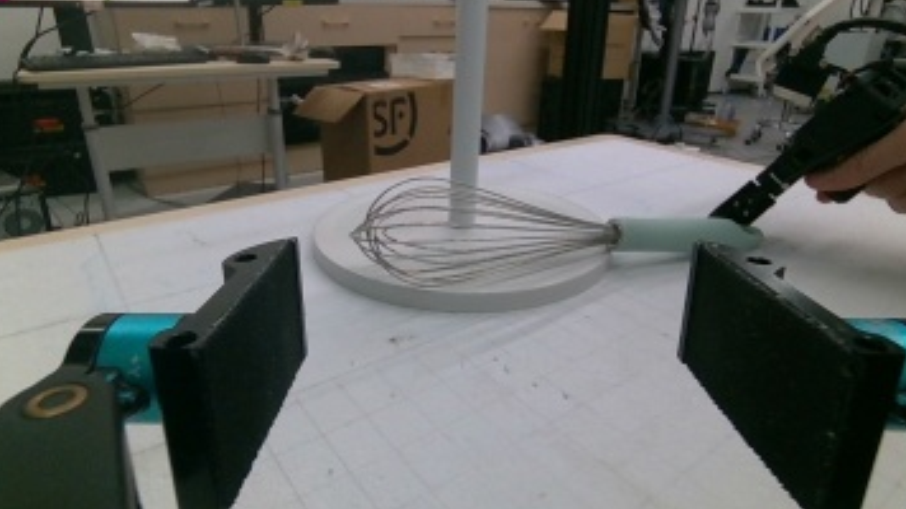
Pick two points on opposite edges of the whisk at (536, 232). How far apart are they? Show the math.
Physical span: about 29.4 cm
Edges: (352, 232), (759, 232)
Span in pixels = 759 - 352 = 407 px
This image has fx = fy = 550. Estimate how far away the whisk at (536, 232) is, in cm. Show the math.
Depth = focal length * physical span / span in pixels = 550 * 29.4 / 407 = 39.7 cm
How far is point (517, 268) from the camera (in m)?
0.34
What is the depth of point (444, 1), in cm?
288.7
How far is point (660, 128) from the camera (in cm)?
345.4
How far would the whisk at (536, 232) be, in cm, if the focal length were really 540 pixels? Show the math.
Depth = focal length * physical span / span in pixels = 540 * 29.4 / 407 = 39.0 cm
